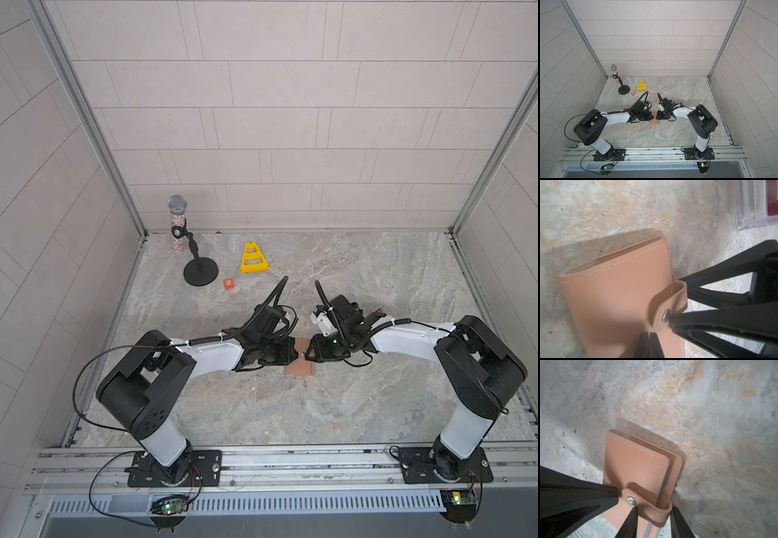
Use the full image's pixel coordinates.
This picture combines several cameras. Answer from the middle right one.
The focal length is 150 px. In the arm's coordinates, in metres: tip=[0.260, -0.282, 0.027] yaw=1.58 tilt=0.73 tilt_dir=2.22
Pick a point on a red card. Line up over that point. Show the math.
Red card: pixel (773, 207)
Going straight down, the gripper lands at: (640, 333)
Gap right in the picture ≈ 0.178 m
Gap up in the picture ≈ 0.098 m
Picture right, in the arm's axes = (cos(yaw), sin(yaw)) = (cos(1.58), sin(1.58)) = (-0.009, 1.000)
Picture up, in the arm's axes = (-sin(yaw), cos(yaw)) = (-1.000, -0.009)
Move = gap right × picture right + gap up × picture up = 0.178 × (-0.009, 1.000) + 0.098 × (-1.000, -0.009) = (-0.100, 0.177) m
New position = tip + move = (0.260, -0.282) + (-0.100, 0.177) = (0.160, -0.105) m
Distance to move = √((-0.100)² + 0.177²) = 0.203 m
Lined up before moving (within 0.02 m)? 0.203 ≥ 0.02, so no
